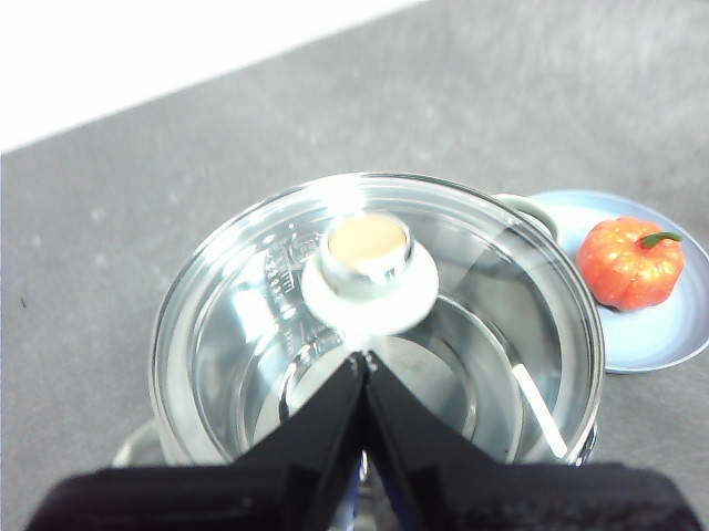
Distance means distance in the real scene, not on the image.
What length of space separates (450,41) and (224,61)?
338 millimetres

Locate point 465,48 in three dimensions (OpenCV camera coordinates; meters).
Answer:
(0.153, -0.326, 0.753)

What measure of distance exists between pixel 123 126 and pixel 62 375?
1.217ft

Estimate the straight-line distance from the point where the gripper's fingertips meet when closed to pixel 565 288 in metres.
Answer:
0.20

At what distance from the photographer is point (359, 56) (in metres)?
0.75

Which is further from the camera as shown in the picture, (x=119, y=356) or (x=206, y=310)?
(x=119, y=356)

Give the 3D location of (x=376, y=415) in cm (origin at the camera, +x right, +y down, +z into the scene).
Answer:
(0.3, 2.9, 9.7)

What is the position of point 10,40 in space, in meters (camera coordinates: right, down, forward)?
(-0.396, -0.254, 0.562)

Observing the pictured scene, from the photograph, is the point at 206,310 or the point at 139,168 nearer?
the point at 206,310

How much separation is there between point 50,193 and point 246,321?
395 millimetres

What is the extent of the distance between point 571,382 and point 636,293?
0.584 feet

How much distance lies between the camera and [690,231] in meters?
0.49

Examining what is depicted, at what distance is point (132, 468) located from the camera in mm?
58

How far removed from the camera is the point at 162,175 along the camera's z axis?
593mm

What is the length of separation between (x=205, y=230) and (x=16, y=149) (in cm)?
31.6

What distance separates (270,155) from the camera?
0.61 meters

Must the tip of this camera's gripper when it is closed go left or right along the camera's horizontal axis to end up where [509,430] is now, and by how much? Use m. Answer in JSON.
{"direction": "right", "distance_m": 0.092}

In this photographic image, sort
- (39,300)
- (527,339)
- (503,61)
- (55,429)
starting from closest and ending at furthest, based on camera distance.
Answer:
1. (527,339)
2. (55,429)
3. (39,300)
4. (503,61)

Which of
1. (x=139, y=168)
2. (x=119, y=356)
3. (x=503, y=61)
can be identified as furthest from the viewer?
(x=503, y=61)

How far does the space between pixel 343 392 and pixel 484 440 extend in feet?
0.86

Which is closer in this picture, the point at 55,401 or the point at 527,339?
the point at 527,339

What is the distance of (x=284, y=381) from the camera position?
37.6cm

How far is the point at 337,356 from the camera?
1.304 feet

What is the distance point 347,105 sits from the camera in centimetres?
66.7

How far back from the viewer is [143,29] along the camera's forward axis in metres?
0.64

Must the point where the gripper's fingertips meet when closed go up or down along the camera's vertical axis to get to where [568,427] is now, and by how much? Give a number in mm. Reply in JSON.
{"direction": "down", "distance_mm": 50}

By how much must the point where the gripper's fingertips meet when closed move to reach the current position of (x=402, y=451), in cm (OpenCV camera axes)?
(0.7, 0.3, -5.1)
